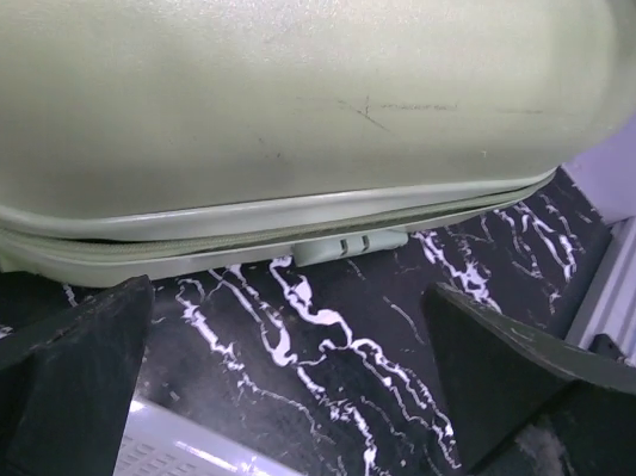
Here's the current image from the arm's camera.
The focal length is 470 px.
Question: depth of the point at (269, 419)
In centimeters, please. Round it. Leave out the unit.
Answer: 31

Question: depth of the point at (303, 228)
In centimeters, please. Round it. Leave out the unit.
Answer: 23

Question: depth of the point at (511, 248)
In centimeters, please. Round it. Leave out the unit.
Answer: 49

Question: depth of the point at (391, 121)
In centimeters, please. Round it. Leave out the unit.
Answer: 18

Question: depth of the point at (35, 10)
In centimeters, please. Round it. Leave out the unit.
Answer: 11

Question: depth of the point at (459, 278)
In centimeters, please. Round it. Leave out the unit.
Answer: 44

